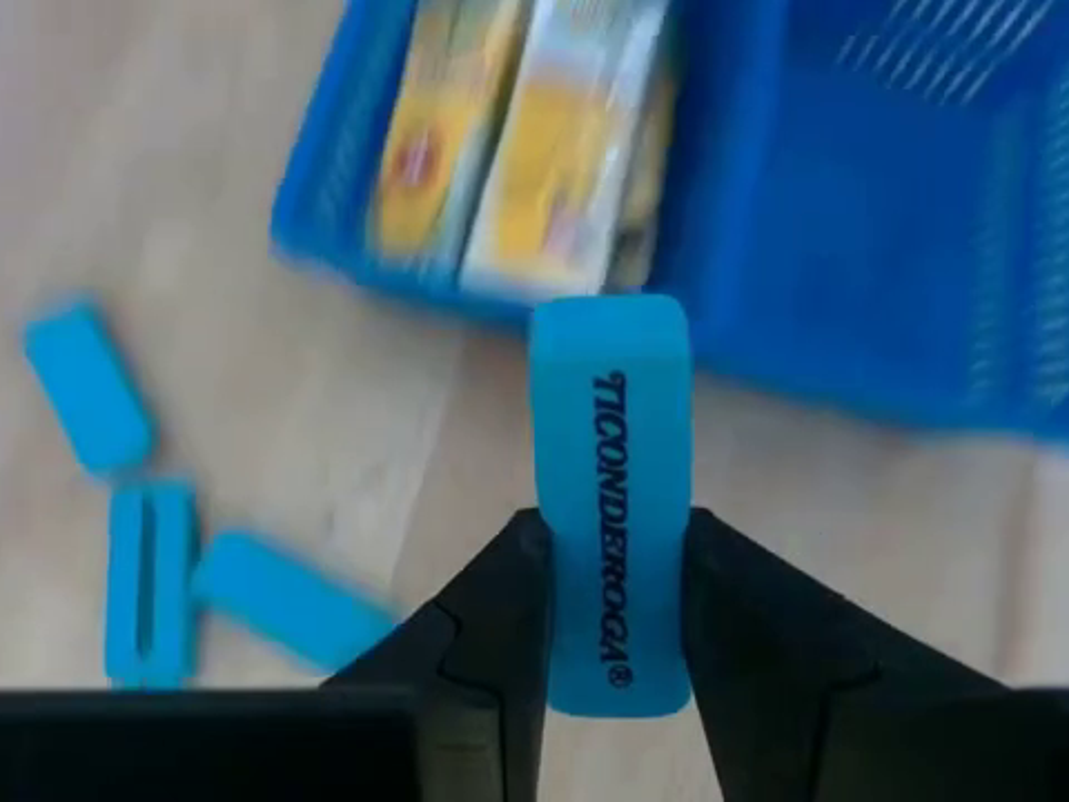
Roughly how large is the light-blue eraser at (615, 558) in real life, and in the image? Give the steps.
True size ≈ 6.0 cm
Edges: (607, 296), (621, 717)
Size in the image = √((621 - 607)² + (717 - 296)²) = 421 px
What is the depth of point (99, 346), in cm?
19.9
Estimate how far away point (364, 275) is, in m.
0.183
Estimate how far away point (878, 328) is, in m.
0.238
